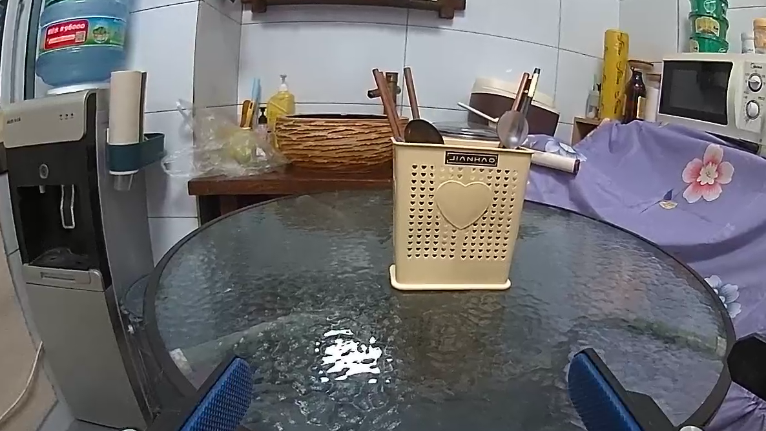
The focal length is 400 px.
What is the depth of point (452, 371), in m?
0.299
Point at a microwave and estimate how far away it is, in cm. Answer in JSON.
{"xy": [711, 93], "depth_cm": 82.8}
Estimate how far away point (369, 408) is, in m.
0.254
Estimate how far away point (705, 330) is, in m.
0.351
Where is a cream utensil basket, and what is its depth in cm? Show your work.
Pixel: (460, 189)
Endpoints: (393, 213), (519, 216)
Apparent size = sqrt((519 - 393)**2 + (216 - 213)**2) = 126 px
Actual size ~ 13.2 cm
Distance from the camera = focal length * actual size / apparent size = 400 * 13.2 / 126 = 41.9 cm
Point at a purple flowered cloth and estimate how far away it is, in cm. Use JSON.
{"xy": [743, 218], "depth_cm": 62.8}
